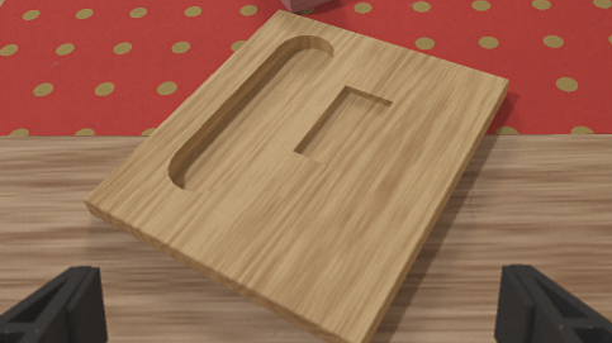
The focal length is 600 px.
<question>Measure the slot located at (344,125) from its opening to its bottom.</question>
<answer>around 4 millimetres</answer>
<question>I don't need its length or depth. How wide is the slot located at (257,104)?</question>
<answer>around 28 millimetres</answer>
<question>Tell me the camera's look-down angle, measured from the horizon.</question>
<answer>around 50°</answer>
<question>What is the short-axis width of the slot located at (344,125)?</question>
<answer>around 23 millimetres</answer>
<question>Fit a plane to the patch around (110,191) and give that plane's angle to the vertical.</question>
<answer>around 90°</answer>
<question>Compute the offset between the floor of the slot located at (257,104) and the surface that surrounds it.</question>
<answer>around 8 millimetres</answer>
